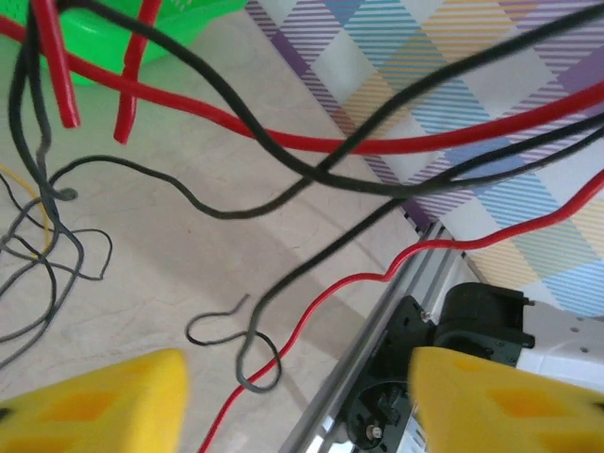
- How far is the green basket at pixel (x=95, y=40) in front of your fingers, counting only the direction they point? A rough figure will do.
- 9 in
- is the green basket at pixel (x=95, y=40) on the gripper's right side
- no
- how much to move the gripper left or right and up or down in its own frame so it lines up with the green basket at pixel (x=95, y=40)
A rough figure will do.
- left by 6 in / up by 3 in
